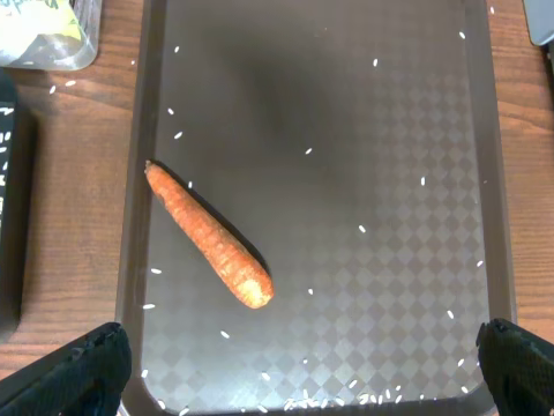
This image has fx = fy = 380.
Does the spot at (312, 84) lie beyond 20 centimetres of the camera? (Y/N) Y
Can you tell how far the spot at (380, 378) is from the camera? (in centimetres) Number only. 27.9
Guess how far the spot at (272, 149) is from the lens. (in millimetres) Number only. 299
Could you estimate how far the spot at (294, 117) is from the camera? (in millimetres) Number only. 306
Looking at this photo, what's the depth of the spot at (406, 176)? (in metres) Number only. 0.310
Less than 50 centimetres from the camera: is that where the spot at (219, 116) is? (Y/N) Y
